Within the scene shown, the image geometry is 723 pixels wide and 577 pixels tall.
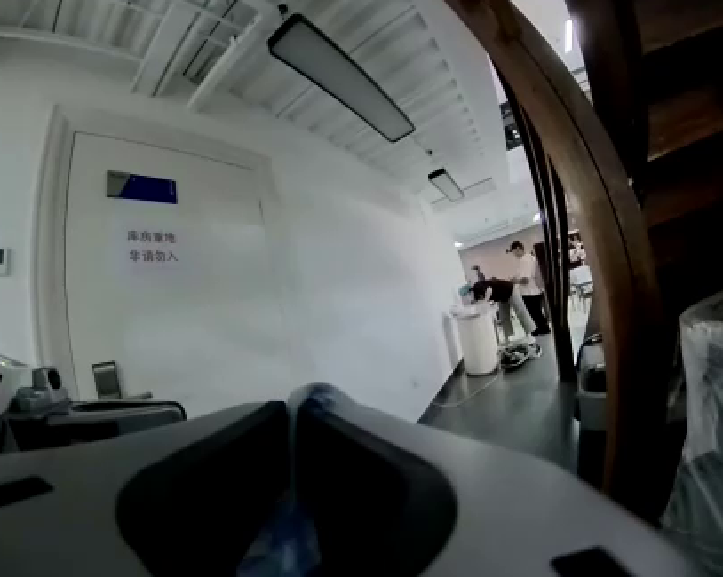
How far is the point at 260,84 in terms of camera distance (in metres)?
1.283

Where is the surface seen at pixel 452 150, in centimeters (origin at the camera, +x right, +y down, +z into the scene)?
(108.0, -153.7, 286.5)

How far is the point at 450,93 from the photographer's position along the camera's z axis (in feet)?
6.175

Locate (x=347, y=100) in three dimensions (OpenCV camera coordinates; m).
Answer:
(-0.033, -1.017, 1.274)

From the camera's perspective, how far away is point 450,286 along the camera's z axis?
13.591 ft

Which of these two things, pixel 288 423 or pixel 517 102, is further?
pixel 517 102

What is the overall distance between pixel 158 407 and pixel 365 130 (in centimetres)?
242.1

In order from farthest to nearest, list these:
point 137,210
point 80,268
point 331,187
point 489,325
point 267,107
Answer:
1. point 489,325
2. point 331,187
3. point 267,107
4. point 137,210
5. point 80,268

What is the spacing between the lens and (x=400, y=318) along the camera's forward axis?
2356 millimetres

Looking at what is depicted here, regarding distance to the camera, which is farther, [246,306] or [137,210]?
[246,306]

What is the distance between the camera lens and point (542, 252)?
2.277 metres

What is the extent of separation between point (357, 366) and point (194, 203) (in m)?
1.310

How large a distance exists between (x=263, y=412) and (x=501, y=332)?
175.60 inches

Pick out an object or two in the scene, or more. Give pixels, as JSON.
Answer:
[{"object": "clothing", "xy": [272, 576]}]

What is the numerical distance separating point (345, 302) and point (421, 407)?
1.350 m

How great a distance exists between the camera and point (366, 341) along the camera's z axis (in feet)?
5.952

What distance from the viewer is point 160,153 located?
0.827 metres

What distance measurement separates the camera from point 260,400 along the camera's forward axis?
1.021 m
